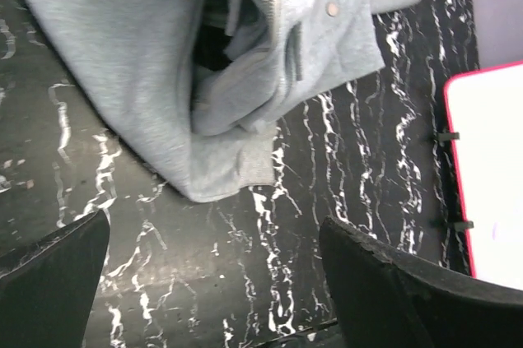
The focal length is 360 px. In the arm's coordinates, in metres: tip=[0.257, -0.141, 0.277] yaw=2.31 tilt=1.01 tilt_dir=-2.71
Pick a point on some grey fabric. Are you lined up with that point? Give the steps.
Grey fabric: at (119, 20)
Going straight down, the gripper lands at: (109, 207)
Error right in the image ~ 0.000 m
Error up in the image ~ 0.192 m
Image right, in the arm's axes = (cos(yaw), sin(yaw)) = (cos(2.31), sin(2.31)) = (-0.674, 0.739)
Image up, in the arm's axes = (-sin(yaw), cos(yaw)) = (-0.739, -0.674)
Move = error right * image right + error up * image up = 0.000 * (-0.674, 0.739) + 0.192 * (-0.739, -0.674) = (-0.142, -0.129) m
Target = tip + move = (0.257, -0.141) + (-0.142, -0.129) = (0.115, -0.270) m
Distance to move = sqrt((-0.142)**2 + (-0.129)**2) = 0.192 m
Lined up (within 0.02 m)? 0.192 >= 0.02, so no
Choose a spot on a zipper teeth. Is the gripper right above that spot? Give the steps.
Zipper teeth: at (273, 3)
Going straight down, the gripper lands at: (109, 207)
Error right in the image ~ 0.063 m
Error up in the image ~ 0.131 m
Image right, in the arm's axes = (cos(yaw), sin(yaw)) = (cos(2.31), sin(2.31)) = (-0.674, 0.739)
Image up, in the arm's axes = (-sin(yaw), cos(yaw)) = (-0.739, -0.674)
Move = error right * image right + error up * image up = 0.063 * (-0.674, 0.739) + 0.131 * (-0.739, -0.674) = (-0.139, -0.042) m
Target = tip + move = (0.257, -0.141) + (-0.139, -0.042) = (0.118, -0.183) m
Distance to move = sqrt((-0.139)**2 + (-0.042)**2) = 0.145 m
Lined up (within 0.02 m)? 0.145 >= 0.02, so no
